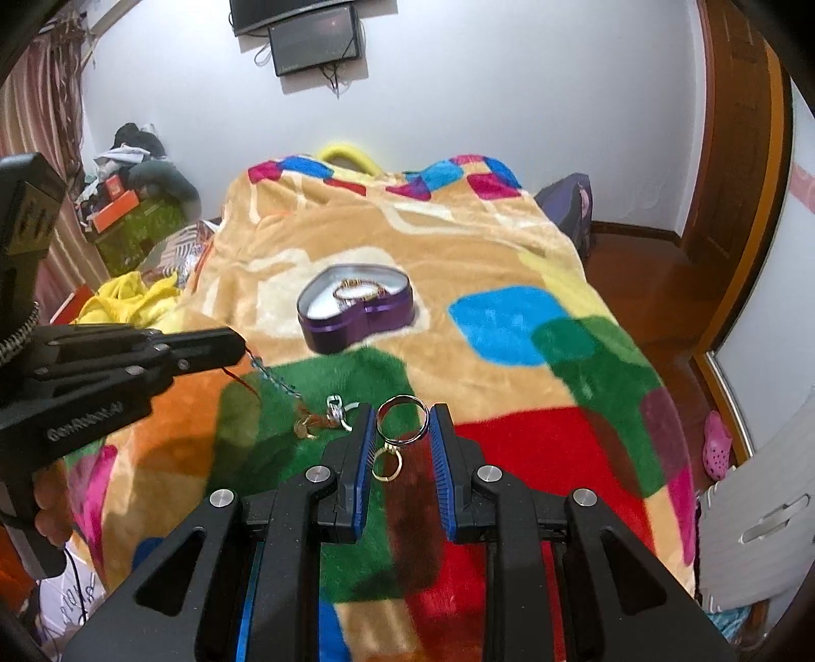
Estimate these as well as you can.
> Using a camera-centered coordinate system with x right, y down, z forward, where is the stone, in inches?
(-0.2, 3.0, 6.9)
